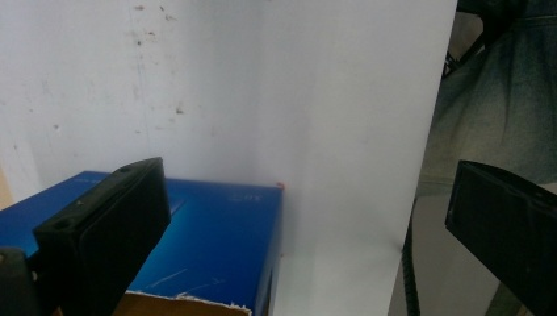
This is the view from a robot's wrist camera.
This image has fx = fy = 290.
Give me the direct distance from the surface at column 507, row 128 to the box located at column 217, row 242. (Unit: inches) Roughly is fine. Just the number. 15
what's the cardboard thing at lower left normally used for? packing or storing things
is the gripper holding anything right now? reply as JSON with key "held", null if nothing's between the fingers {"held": null}
Which of the two, the surface at column 121, row 153 or the surface at column 427, row 100, is further from the camera? surface at column 121, row 153
Which would the camera see as farther away: the surface at column 507, row 128 or the surface at column 427, row 295? surface at column 427, row 295
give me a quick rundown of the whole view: A blue cardboard box with a worn, torn edge sits at the lower left, against a pale surface with dark marks and smudges. Two black gripper fingers come in from the left and right sides. Faded blue denim-like fabric shows at the upper right.
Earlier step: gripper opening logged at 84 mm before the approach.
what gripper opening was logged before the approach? 84 mm
Say which is nearer to the lens: the surface at column 318, row 91 or the box located at column 217, row 242. box located at column 217, row 242
